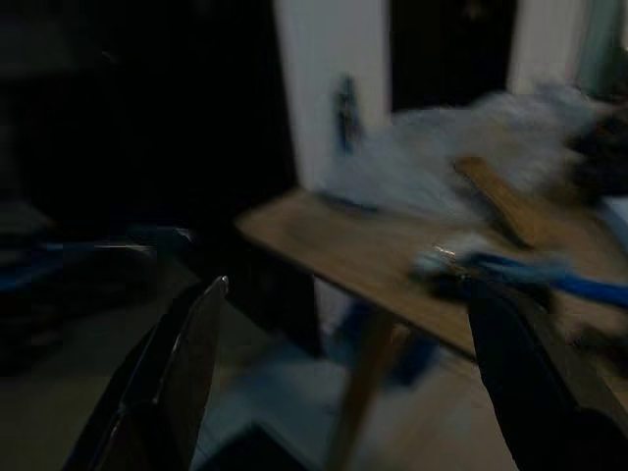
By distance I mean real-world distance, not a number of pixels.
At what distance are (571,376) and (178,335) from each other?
0.073 meters

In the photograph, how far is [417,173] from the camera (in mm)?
444

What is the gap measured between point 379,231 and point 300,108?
0.538 metres

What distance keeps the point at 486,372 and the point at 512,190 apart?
1.205ft

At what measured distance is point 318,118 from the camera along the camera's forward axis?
930mm

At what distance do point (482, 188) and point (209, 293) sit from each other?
37.9cm

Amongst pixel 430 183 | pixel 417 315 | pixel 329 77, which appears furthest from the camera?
pixel 329 77

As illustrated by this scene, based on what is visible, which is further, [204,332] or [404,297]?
[404,297]

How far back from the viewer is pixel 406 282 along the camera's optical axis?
34.4 cm

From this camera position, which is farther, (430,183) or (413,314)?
(430,183)

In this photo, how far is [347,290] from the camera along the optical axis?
34.9 cm

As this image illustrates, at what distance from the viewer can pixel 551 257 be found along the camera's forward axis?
33.9 centimetres

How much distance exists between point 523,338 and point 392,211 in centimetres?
36.4

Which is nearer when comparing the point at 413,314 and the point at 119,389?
the point at 119,389

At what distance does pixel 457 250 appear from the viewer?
34.6 cm

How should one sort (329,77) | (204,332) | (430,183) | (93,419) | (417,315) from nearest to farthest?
(93,419) → (204,332) → (417,315) → (430,183) → (329,77)

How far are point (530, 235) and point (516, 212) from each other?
0.101 ft

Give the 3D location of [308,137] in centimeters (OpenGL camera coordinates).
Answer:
(-1.5, 20.9, -92.1)

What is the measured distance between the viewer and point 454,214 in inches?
16.08

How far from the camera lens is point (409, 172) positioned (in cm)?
44.7

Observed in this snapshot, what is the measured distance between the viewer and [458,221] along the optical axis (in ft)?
1.331

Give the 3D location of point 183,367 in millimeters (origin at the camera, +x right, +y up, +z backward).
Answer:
(-26, -27, -77)

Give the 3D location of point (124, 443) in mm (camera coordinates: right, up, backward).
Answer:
(-31, -34, -64)
